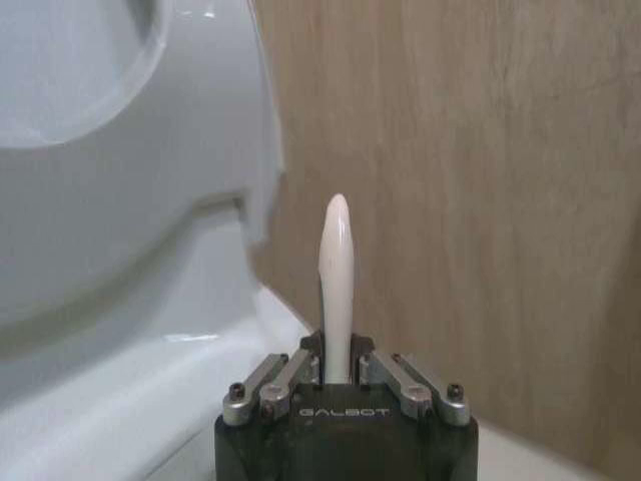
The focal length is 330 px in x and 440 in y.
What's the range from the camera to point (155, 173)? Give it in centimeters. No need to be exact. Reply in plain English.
Maybe 24 centimeters.
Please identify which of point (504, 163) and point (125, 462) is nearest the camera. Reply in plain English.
Pretty sure it's point (125, 462).
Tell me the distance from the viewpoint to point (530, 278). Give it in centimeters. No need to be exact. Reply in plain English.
I'd estimate 43 centimeters.
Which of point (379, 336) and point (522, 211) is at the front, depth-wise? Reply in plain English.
Point (522, 211) is closest.
